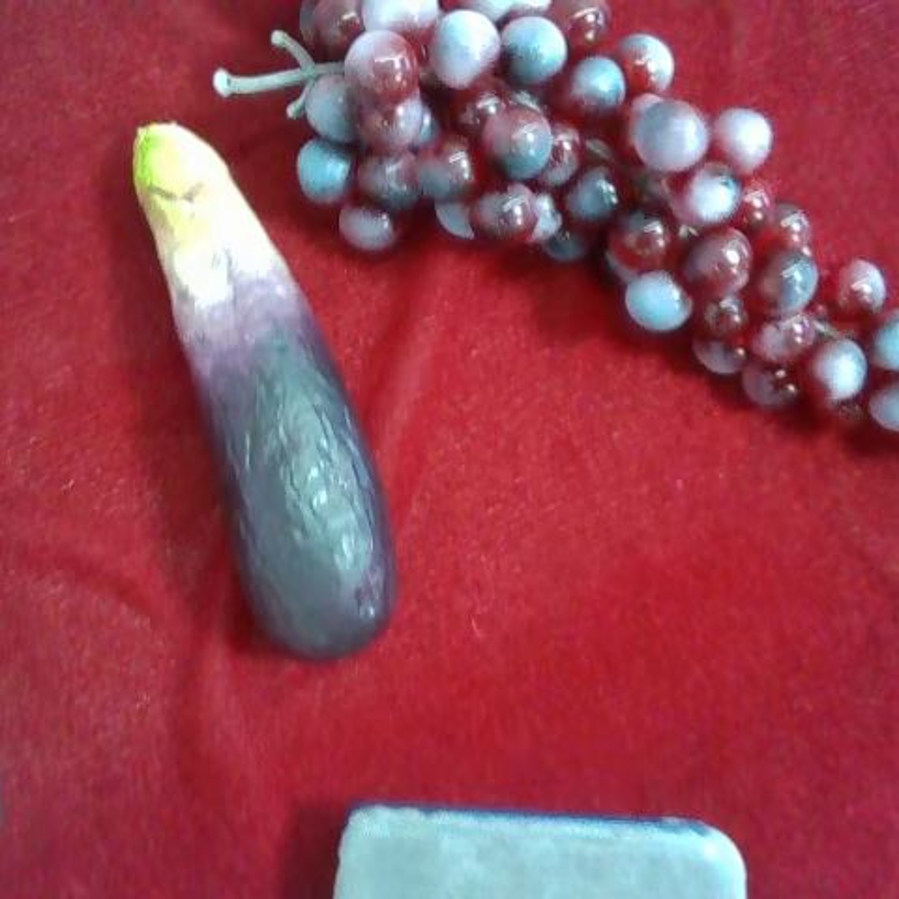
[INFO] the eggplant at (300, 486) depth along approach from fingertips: 6.5 in.
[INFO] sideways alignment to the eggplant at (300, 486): Left by 1.3 in.
